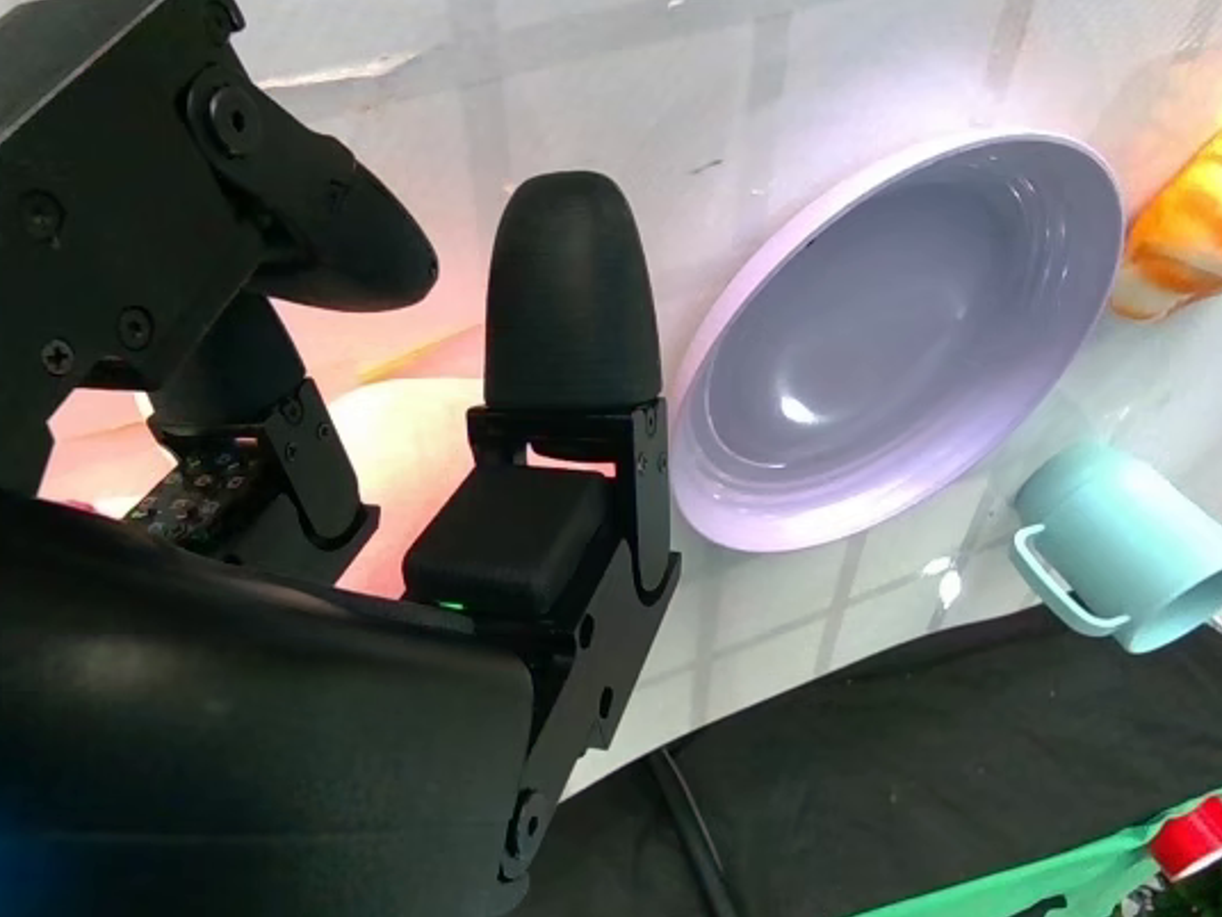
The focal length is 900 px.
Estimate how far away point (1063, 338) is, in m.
0.360
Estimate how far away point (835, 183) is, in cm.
30.9
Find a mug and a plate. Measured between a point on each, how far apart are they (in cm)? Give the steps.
Mug: pixel (1134, 546), depth ≈ 44.3 cm
Plate: pixel (1008, 211), depth ≈ 31.9 cm
Offset in the image plane ≈ 18.2 cm
Depth offset = 44.3 - 31.9 = 12.4 cm
Total distance = √(offset in the image plane² + depth offset²) = √(18.2² + 12.4²) = 22.0 cm
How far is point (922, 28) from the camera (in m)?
0.279
